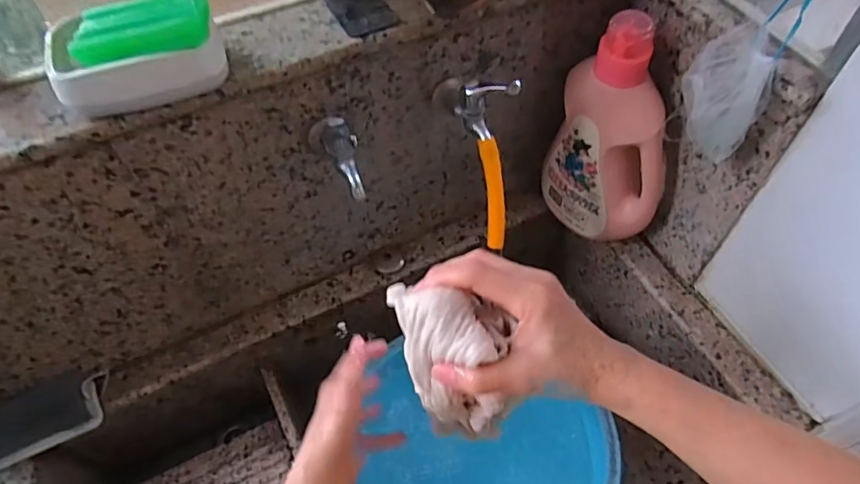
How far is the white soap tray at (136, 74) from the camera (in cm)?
44.9
